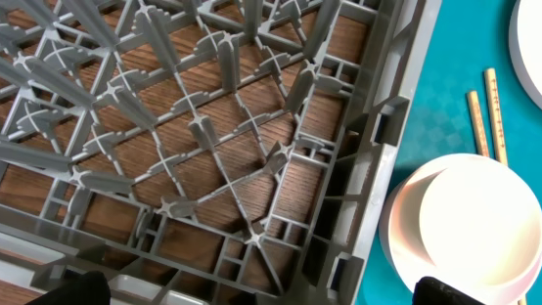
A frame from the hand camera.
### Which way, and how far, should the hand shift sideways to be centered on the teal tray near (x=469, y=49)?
right by 19.2 centimeters

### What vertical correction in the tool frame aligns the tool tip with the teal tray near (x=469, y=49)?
up by 5.0 centimeters

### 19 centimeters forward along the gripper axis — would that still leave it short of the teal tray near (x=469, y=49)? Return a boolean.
true

